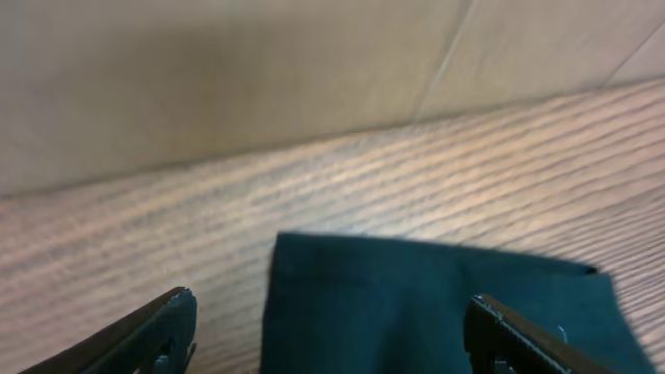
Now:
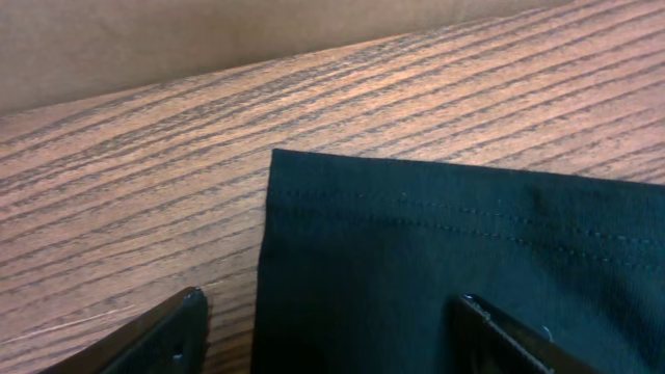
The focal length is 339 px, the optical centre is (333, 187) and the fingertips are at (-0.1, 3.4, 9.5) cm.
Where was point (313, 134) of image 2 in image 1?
[305, 213]
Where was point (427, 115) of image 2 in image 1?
[390, 199]
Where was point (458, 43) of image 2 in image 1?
[414, 142]
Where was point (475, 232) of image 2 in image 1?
[422, 291]
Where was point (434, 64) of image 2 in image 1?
[396, 159]
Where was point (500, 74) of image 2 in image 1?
[444, 167]
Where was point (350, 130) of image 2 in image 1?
[333, 210]
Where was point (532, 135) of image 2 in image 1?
[467, 216]
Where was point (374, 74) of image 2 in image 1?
[351, 165]
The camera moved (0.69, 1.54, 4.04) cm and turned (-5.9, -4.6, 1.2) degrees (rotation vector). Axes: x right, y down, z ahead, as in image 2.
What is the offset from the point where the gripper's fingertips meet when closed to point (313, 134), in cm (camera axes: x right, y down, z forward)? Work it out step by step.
Match in image 1: (305, 213)
Lens distortion: small
With the camera's turn undone = (305, 213) rotated by (5.9, 4.6, -1.2) degrees = (333, 178)
Parallax in y = 178 - 134 = 44 px
Pixels from centre = 178 - 187 = -9 px
Depth = (focal length · move down - pixels from centre · move ahead) / parallax = (339 · 1.54 - (-9) · 4.04) / 44 = (522.06 - (-36.36)) / 44 = 558.42 / 44 = 12.7 cm
Right of the camera = (x - centre x) · depth / focal length = (313 - 333) · 12.7 / 339 = -0.7 cm
Down from the camera = (y - centre y) · depth / focal length = (134 - 187) · 12.7 / 339 = -2.0 cm
From the fingertips = (right, down, depth) - fingertips = (-0.7, -2.0, 12.7) - (-0.1, 3.4, 9.5) = (-0.6, -5.4, 3.2) cm
If I closed now, would that point be between the fingertips? no
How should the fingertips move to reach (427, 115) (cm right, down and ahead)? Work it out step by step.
Match in image 1: (390, 199)
Lens distortion: small
With the camera's turn undone = (390, 199) rotated by (5.9, 4.6, -1.2) degrees = (418, 162)
Parallax in y = 162 - 115 = 47 px
Pixels from centre = 162 - 187 = -25 px
Depth = (focal length · move down - pixels from centre · move ahead) / parallax = (339 · 1.54 - (-25) · 4.04) / 47 = (522.06 - (-101)) / 47 = 623.06 / 47 = 13.3 cm
Right of the camera = (x - centre x) · depth / focal length = (427 - 333) · 13.3 / 339 = 3.7 cm
Down from the camera = (y - centre y) · depth / focal length = (115 - 187) · 13.3 / 339 = -2.8 cm
From the fingertips = (right, down, depth) - fingertips = (3.7, -2.8, 13.3) - (-0.1, 3.4, 9.5) = (3.8, -6.2, 3.8) cm
If I closed now, would that point be between the fingertips? no
